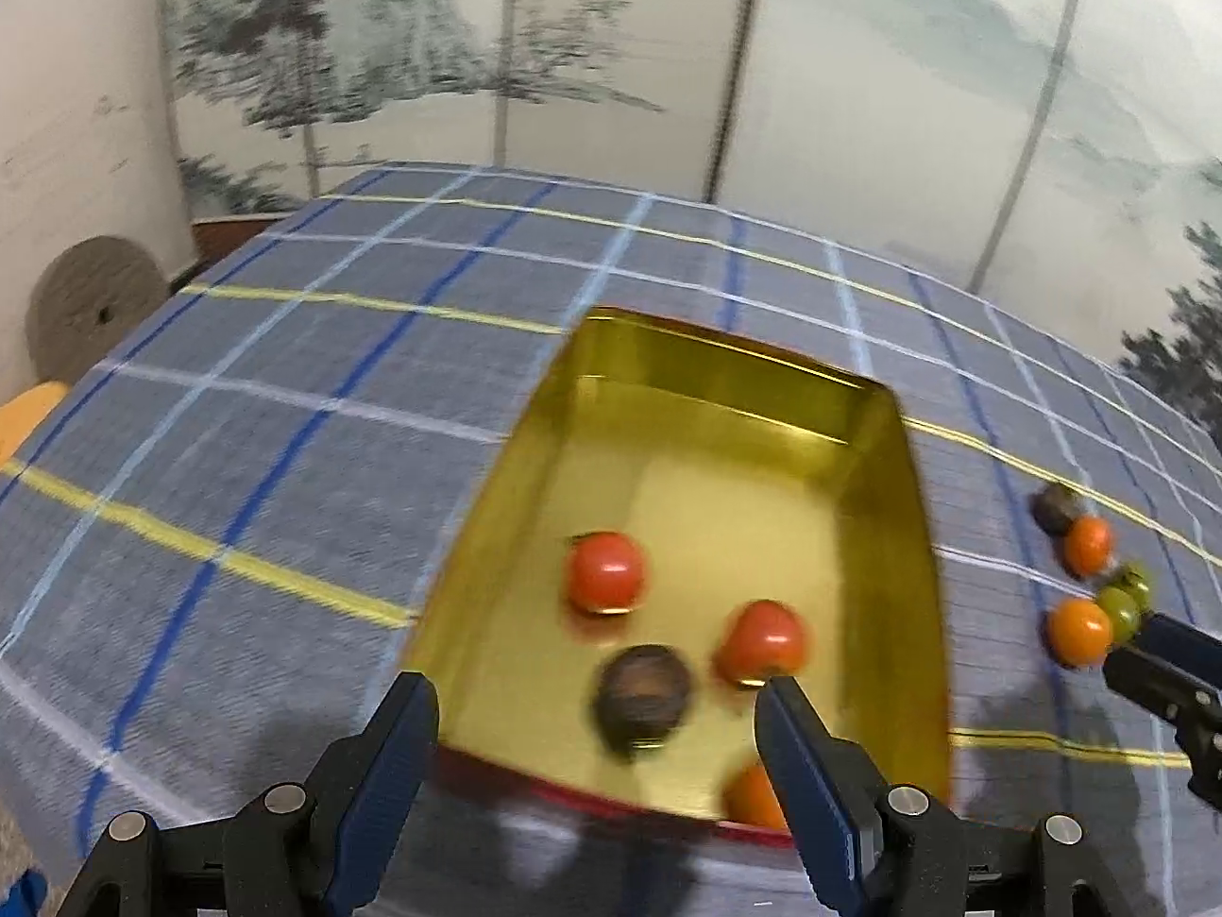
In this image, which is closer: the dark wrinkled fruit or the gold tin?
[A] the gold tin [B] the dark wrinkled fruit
B
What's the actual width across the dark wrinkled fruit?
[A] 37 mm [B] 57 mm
A
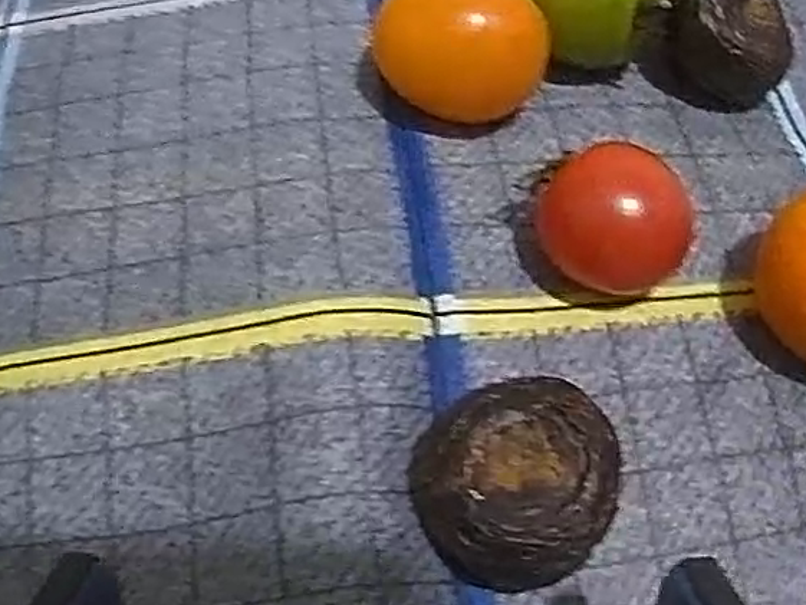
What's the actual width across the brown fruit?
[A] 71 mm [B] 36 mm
B
